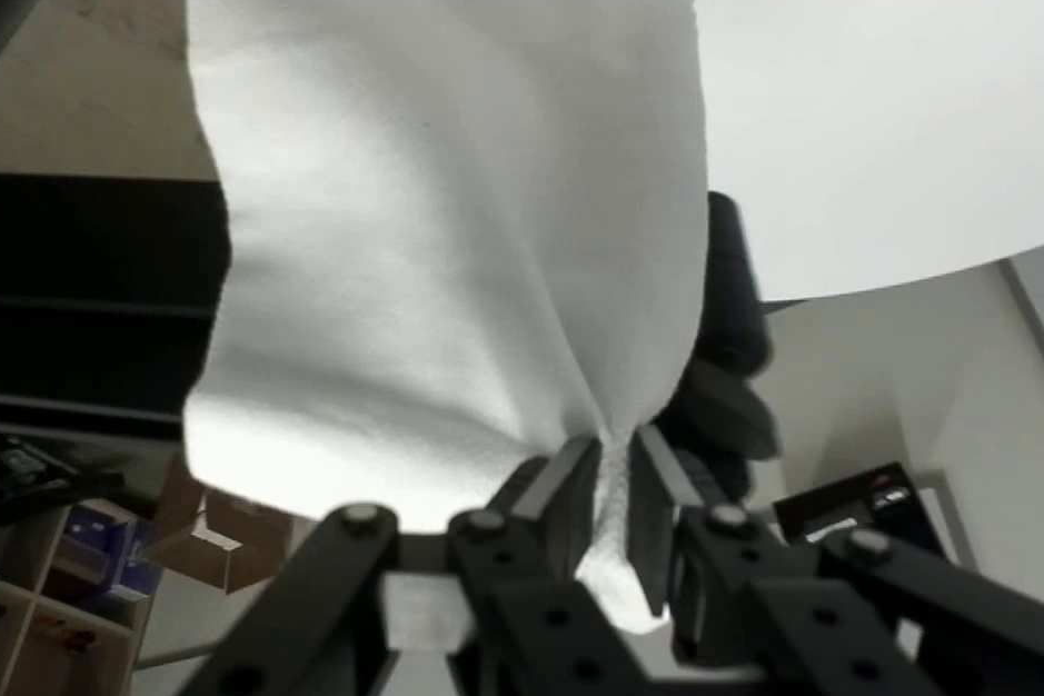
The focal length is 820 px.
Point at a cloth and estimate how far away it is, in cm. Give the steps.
Pixel: (436, 212)
Opposite edges: (218, 310), (699, 310)
Size in the image = 699 - 218 = 481 px
Physical size ≈ 10.5 cm
Distance from the camera = focal length × physical size / size in the image = 820 × 10.5 / 481 = 17.9 cm
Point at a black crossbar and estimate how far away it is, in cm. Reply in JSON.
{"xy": [37, 257], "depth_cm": 22.2}
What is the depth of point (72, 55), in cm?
148.9
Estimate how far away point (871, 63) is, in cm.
58.0
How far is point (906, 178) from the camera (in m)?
0.659
